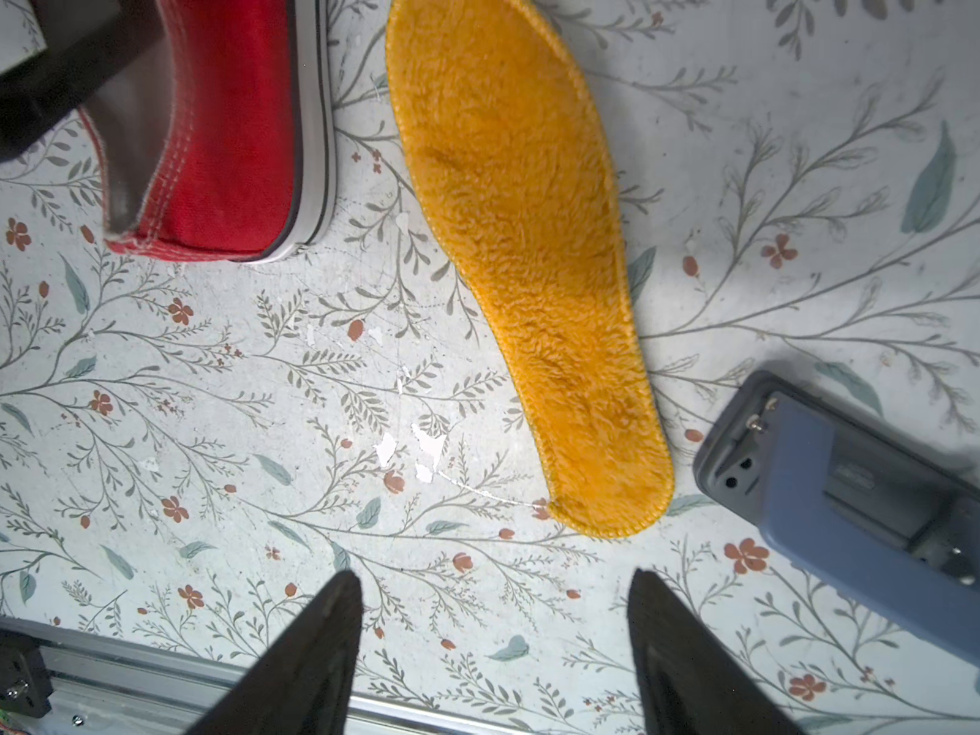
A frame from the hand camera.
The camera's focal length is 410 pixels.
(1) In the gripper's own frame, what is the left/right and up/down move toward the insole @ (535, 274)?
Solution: right by 14 millimetres and up by 40 millimetres
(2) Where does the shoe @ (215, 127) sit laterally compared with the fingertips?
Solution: left by 101 millimetres
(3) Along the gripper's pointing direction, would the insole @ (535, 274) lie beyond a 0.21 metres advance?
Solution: no
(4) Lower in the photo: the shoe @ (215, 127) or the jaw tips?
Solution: the jaw tips
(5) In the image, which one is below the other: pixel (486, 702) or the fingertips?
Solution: pixel (486, 702)
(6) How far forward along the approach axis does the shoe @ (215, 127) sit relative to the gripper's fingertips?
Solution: 100 millimetres
